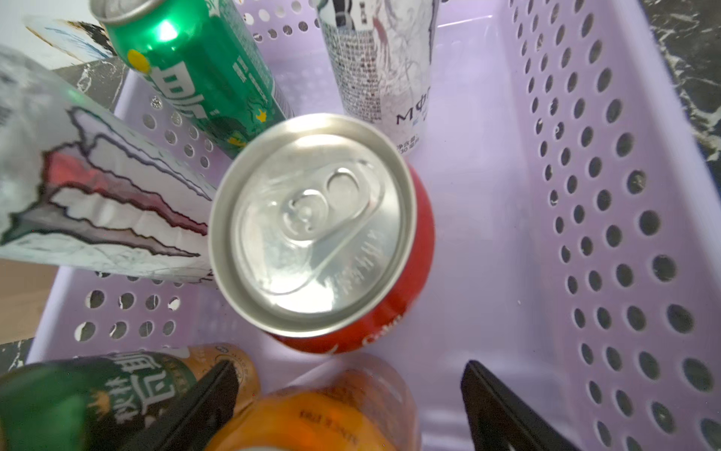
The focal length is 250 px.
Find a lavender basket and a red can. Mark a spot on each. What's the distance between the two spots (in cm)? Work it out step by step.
Lavender basket: at (572, 292), depth ≈ 12.2 cm
Red can: at (324, 230), depth ≈ 6.4 cm
Difference across the image ≈ 11.8 cm
Depth difference = 12.2 - 6.4 = 5.8 cm
Total distance = √(difference across the image² + depth difference²) = √(11.8² + 5.8²) = 13.1 cm
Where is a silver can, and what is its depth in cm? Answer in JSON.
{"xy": [376, 33], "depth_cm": 10.3}
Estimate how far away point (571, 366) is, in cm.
12.3
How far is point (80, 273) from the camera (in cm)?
12.6
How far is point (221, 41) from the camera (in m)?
0.13
